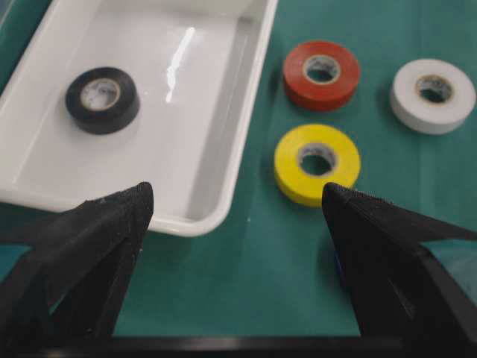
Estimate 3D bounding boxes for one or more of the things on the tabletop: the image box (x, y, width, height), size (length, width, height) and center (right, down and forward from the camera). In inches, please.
- red tape roll: [284, 41, 77, 70]; [2.9, 2.8, 0.8]; [3.2, -3.9, 18.5] in

